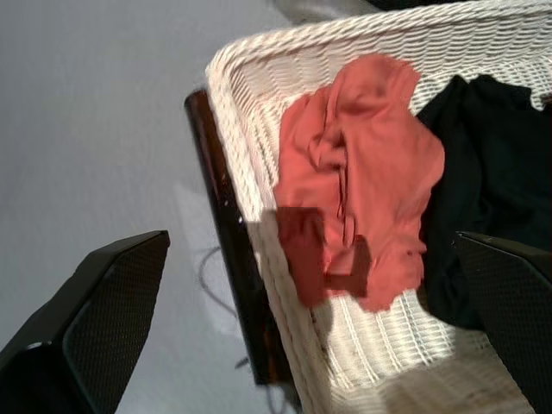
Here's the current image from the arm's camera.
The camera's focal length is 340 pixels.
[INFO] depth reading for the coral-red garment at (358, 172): 23.5 cm.
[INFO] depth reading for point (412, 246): 27.7 cm.
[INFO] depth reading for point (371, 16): 28.1 cm.
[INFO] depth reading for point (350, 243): 24.6 cm.
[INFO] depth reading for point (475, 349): 27.9 cm.
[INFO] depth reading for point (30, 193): 68.7 cm.
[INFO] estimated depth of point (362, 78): 27.6 cm.
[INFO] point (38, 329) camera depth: 6.2 cm.
